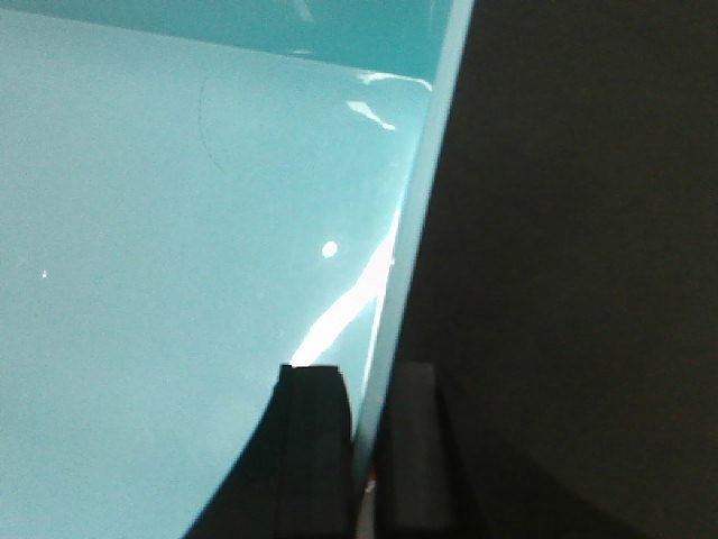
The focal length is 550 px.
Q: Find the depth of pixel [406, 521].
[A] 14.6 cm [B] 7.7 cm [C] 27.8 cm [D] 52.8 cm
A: B
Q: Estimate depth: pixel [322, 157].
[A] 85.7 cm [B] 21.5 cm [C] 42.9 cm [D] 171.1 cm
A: B
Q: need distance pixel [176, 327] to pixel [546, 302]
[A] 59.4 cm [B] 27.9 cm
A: B
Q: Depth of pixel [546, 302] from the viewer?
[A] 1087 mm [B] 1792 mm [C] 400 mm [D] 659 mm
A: C
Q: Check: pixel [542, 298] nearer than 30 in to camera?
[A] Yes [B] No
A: A
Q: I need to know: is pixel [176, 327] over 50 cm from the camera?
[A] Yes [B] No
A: B
